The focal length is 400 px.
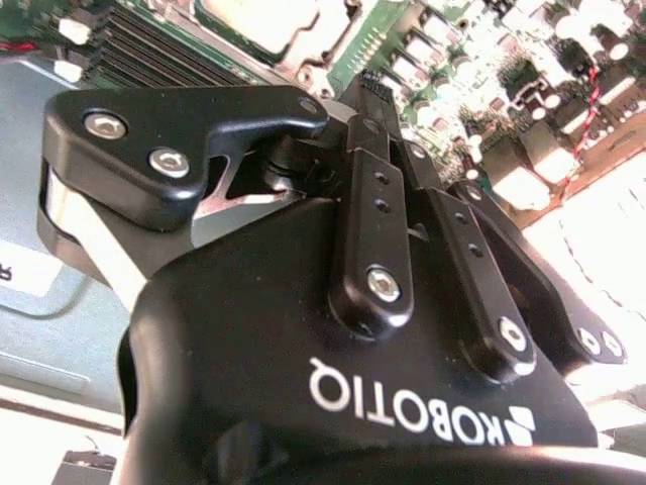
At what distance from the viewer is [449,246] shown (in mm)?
99

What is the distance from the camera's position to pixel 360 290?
0.238 feet

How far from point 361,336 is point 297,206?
0.037 m

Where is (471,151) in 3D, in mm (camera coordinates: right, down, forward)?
(80, -46, 213)

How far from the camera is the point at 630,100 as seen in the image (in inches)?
7.29

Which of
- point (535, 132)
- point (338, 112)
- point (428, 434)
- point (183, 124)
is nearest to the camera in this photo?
point (428, 434)

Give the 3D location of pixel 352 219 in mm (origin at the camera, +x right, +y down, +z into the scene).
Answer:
(7, -4, 89)

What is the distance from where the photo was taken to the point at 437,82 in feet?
0.613

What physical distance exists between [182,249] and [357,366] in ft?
0.139

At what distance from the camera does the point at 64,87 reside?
0.178 m

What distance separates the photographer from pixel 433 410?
2.71 inches

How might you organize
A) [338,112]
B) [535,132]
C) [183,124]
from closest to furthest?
[183,124]
[338,112]
[535,132]

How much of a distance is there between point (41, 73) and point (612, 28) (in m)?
0.247

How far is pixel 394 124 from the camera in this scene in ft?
0.495

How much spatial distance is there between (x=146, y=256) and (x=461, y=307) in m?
0.066

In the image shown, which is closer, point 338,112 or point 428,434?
point 428,434

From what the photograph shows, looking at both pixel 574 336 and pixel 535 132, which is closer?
pixel 574 336

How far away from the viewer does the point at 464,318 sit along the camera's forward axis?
8.4 centimetres

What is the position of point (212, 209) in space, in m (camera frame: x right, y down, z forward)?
(-0.033, -0.008, 0.119)

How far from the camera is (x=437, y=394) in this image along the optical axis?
0.235 ft

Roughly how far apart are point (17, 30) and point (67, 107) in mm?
128

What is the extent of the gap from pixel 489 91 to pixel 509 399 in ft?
0.519

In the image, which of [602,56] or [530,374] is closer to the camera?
[530,374]
